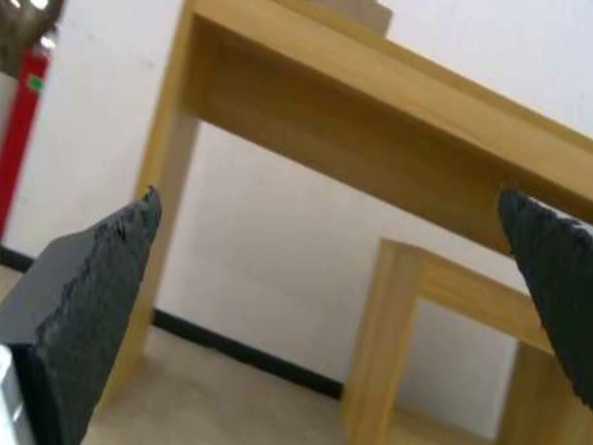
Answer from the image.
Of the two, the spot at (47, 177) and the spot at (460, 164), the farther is the spot at (47, 177).
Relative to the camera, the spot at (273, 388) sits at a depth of 1.37 m.
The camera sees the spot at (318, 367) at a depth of 1.50 m.
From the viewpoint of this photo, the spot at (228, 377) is 1.30 m away.
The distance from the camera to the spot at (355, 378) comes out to 1.30 m.
